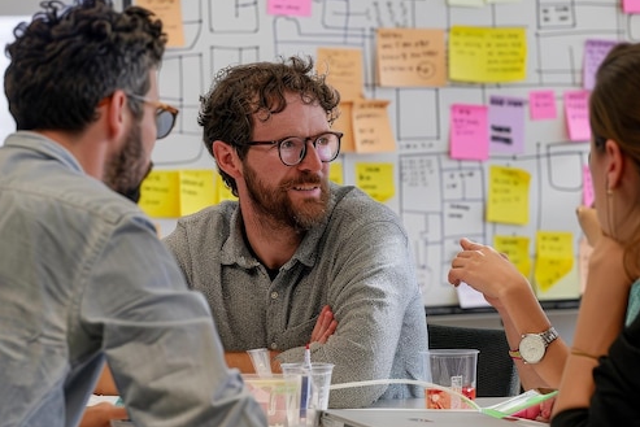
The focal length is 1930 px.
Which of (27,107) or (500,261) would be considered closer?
(27,107)

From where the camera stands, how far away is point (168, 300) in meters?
2.47

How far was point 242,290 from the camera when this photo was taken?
4.51 metres

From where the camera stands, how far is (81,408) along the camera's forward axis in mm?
2712

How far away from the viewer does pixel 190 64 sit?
6.46m

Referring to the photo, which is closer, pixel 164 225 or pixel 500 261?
pixel 500 261

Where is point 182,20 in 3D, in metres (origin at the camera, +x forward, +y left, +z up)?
(6.45, 0.46, 0.65)

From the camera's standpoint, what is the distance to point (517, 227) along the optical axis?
6805mm

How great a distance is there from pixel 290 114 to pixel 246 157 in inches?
6.9

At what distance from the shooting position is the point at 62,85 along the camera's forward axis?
2.72 meters

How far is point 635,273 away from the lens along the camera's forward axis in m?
2.70

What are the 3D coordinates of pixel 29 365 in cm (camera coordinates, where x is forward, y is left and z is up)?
(250, 38, -20)

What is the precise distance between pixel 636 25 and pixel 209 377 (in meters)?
4.86

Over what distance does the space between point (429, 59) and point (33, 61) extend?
4027mm

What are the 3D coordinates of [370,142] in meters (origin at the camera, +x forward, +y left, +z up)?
(6.56, -0.17, 0.24)

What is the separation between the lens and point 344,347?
3916 mm

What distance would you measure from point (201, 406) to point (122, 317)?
0.15m

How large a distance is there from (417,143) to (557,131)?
21.8 inches

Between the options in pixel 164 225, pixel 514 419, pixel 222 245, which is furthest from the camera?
pixel 164 225

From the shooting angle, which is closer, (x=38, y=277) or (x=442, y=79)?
(x=38, y=277)

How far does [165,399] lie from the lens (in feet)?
7.99

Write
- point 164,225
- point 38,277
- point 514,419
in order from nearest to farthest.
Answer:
point 38,277 < point 514,419 < point 164,225

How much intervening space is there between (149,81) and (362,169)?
3719mm
